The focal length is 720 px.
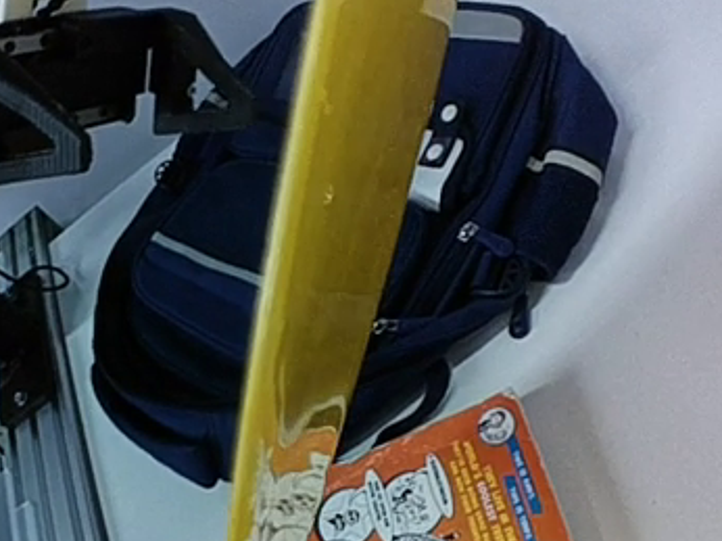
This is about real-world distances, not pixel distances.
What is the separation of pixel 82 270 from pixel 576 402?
0.541 metres

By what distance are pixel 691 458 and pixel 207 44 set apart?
343 mm

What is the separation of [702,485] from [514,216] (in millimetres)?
216

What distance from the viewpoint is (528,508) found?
1.244 feet

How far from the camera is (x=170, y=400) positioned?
0.490m

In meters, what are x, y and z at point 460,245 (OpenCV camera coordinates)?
(0.067, -0.017, 0.483)

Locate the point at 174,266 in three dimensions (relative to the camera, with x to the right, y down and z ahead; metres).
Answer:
(-0.151, -0.004, 0.569)

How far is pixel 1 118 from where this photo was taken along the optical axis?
269 mm

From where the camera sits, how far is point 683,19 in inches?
22.64

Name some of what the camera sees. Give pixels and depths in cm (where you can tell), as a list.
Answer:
- bag (215, 324): 51.2 cm
- folder (318, 303)

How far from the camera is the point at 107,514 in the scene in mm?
532

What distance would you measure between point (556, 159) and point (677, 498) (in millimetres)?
233

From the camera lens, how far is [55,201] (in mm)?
811

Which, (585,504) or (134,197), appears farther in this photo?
(134,197)

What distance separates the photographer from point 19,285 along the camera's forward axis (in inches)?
28.87

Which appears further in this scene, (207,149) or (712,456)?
(207,149)

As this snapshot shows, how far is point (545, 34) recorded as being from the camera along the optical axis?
540 mm

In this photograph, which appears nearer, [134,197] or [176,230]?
[176,230]
